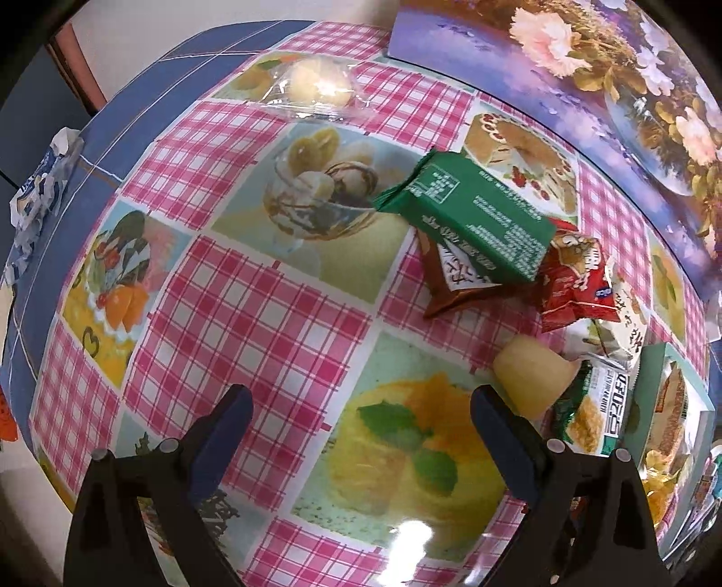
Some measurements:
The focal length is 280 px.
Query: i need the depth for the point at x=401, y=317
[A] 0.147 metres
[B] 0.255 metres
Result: [A] 0.147 metres
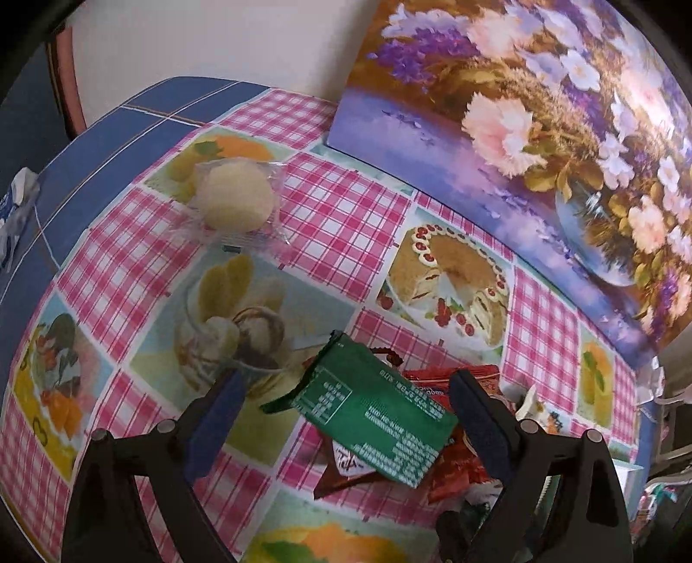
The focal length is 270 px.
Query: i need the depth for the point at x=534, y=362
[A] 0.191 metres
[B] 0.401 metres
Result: [A] 0.191 metres
